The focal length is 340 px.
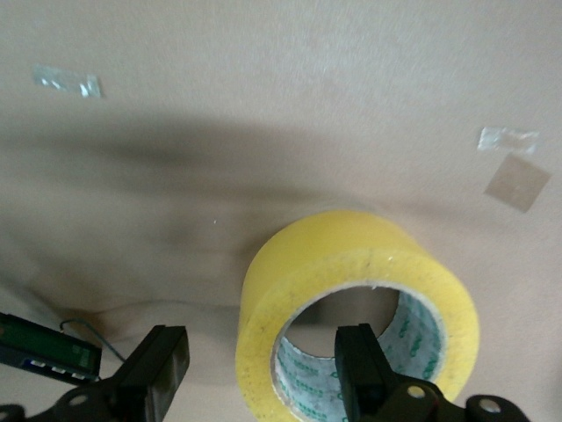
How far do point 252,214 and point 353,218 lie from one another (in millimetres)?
51

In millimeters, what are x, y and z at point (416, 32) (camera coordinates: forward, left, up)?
(153, -60, 83)

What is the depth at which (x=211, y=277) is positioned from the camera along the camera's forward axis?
7.28 inches

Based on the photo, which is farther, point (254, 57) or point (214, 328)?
point (214, 328)

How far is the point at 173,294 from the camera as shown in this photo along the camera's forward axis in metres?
0.19

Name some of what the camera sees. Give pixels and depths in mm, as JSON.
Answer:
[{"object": "tape", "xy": [351, 299], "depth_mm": 191}]

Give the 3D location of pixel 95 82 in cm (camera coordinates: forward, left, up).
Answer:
(15.1, 8.4, 5.9)

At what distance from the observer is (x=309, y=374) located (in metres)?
0.18

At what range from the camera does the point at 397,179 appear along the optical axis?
17.5 centimetres

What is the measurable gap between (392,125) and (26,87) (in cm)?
16.8

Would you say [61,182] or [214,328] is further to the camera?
[214,328]

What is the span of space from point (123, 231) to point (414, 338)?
15.6 cm

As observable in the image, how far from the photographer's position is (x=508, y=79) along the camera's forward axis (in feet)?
0.53

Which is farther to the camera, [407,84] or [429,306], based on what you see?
[407,84]

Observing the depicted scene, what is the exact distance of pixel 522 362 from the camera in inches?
8.66

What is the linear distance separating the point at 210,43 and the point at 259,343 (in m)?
0.13

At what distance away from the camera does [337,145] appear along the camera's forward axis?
0.549ft

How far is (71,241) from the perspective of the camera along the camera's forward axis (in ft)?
0.57
